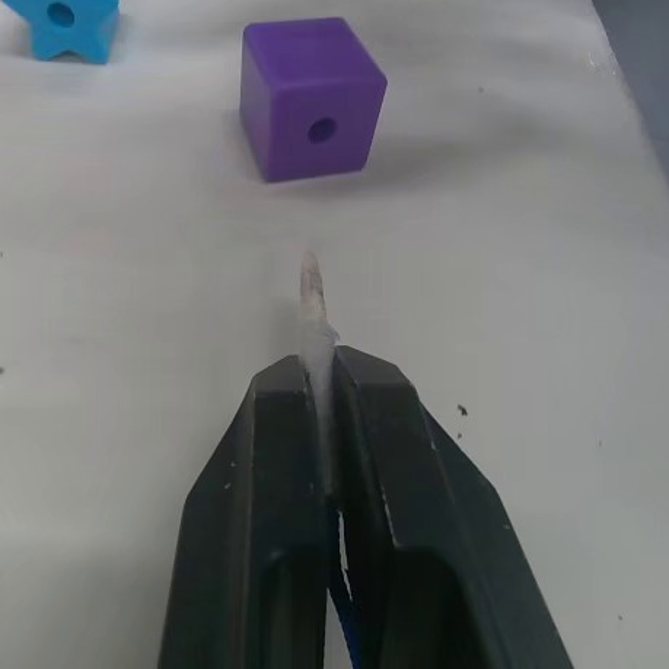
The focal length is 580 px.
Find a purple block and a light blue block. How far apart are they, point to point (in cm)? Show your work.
Purple block: at (315, 85), depth ≈ 13.3 cm
Light blue block: at (69, 6), depth ≈ 16.0 cm
Offset in the image plane ≈ 7.5 cm
Depth offset = 16.0 − 13.3 = 2.7 cm
Distance = √(offset in the image plane² + depth offset²) = √(7.5² + 2.7²) = 8.0 cm
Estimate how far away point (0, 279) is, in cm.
12.7
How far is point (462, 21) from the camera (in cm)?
21.2
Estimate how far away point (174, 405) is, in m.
0.112
